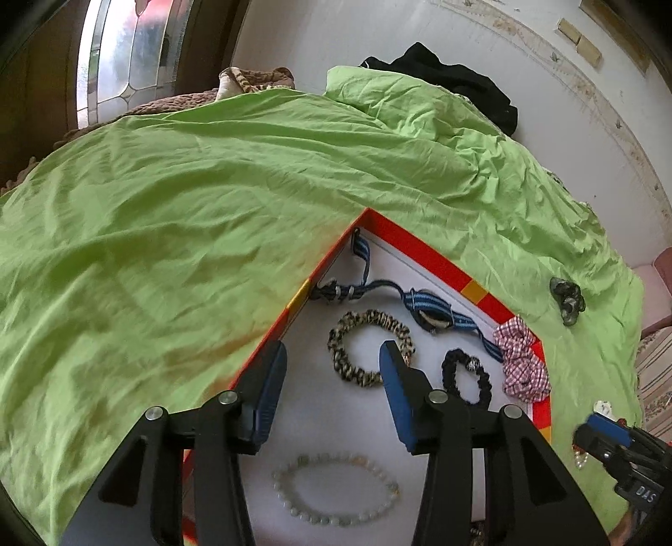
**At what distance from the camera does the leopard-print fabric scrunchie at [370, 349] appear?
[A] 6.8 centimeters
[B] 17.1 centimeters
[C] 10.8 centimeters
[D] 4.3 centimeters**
B

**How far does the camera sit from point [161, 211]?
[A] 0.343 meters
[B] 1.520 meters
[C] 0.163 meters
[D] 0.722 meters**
C

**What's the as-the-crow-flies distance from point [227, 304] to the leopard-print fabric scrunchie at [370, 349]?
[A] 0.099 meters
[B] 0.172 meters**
A

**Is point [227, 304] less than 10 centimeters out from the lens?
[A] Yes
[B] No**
B

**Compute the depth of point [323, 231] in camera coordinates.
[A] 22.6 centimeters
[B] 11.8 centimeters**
A

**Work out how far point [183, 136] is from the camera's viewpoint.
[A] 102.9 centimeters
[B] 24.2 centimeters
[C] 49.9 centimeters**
B

